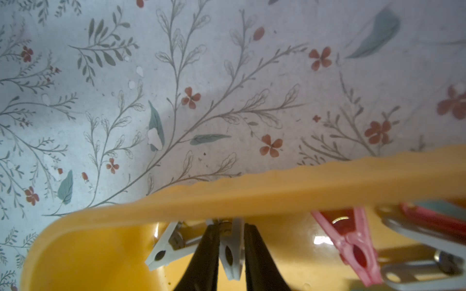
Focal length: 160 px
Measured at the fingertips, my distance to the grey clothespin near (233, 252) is 0.9 cm.
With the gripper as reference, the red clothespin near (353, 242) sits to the right.
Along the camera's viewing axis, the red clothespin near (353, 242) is 8.4 cm out.
